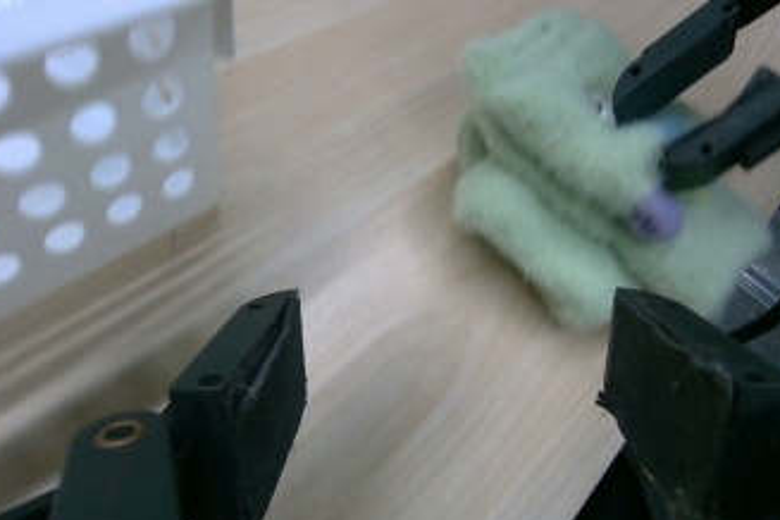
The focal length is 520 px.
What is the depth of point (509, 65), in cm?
15.8
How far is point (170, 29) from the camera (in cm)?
9.8
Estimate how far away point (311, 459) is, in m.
0.134
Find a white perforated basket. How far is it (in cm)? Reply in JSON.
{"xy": [65, 98], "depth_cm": 9.4}
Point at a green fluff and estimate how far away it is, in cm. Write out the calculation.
Position in the image: (559, 170)
Edge pixels: (503, 254), (656, 129)
Apparent size = √((656 - 503)² + (254 - 129)²) = 198 px
True size ≈ 5.7 cm
Distance from the camera = focal length · true size / apparent size = 520 · 5.7 / 198 = 15.0 cm
